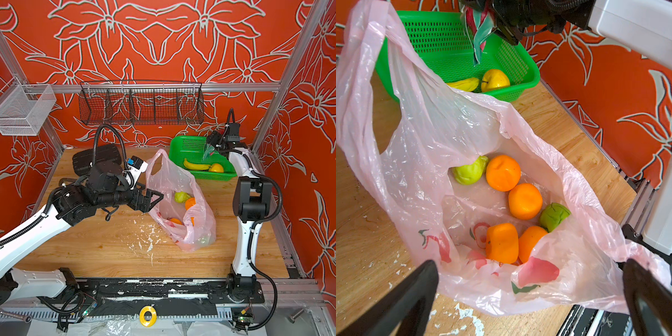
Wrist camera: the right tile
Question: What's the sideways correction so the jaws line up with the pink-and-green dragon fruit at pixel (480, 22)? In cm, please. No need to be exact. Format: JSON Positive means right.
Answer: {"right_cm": -9}

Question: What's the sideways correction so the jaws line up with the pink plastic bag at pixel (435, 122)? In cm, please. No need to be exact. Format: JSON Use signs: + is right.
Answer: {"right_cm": -13}

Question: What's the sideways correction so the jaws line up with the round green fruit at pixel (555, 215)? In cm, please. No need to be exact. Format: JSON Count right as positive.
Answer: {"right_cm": 6}

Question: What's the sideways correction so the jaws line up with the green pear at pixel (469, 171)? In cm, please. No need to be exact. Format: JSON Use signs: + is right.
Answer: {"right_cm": -12}

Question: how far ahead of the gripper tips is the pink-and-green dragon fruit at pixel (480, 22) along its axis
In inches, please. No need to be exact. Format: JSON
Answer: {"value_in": 16}

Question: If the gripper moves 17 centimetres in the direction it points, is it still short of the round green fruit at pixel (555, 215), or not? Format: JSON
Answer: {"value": true}

